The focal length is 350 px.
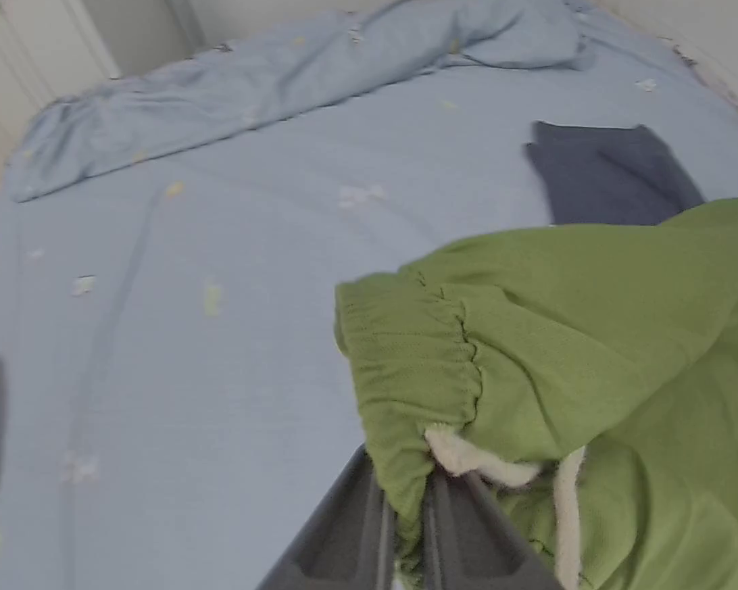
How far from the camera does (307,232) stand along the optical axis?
38.2 cm

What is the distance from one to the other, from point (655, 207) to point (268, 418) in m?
0.432

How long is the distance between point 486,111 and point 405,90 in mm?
148

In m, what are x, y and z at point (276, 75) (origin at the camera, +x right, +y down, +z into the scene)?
(-0.164, -0.368, 0.526)

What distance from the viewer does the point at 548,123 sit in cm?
41.3

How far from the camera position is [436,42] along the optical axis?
1.677 ft

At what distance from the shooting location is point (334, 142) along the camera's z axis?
46.5 centimetres

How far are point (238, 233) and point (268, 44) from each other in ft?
1.591

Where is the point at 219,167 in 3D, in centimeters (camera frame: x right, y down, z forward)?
(-22.7, -18.7, 49.1)

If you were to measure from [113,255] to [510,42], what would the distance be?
720 millimetres

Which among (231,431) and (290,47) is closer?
(231,431)

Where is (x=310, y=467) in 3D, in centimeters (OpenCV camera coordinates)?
(-4.6, 13.2, 25.7)

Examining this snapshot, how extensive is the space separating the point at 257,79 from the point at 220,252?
34.9 cm

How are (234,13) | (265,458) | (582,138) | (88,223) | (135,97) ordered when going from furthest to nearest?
(234,13)
(135,97)
(88,223)
(582,138)
(265,458)

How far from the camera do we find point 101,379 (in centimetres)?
33.4

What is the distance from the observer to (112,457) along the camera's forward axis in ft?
0.939

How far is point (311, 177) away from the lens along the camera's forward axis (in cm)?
43.3

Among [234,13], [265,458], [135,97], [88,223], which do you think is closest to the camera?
[265,458]

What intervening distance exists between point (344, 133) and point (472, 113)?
7.41 inches

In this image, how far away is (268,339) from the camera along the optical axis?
32.2cm

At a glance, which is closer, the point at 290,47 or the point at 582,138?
the point at 582,138

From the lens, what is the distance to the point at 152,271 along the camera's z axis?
0.403m

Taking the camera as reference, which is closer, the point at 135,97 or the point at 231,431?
the point at 231,431
